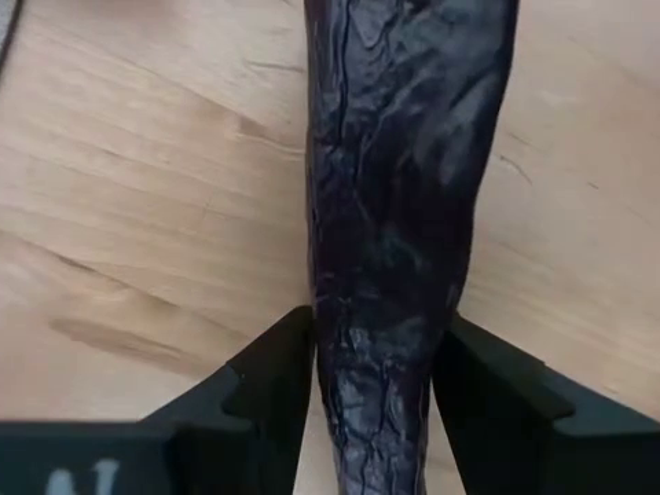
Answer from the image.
**How far away does the eggplant at [403, 179] sit from the point where this was shot? Measure in inches. Leave out the unit.**
2.8

**Is it the case that point [553, 385] lies farther from the camera than point [132, 73]? Yes or no?**
no

**camera to point [506, 222] distance pls
Measure in inches. Leave out the unit.**
4.1

**How far is it from point [553, 385] over to the eggplant at [403, 179]? Measure in inches. Leave out the unit.**
1.5

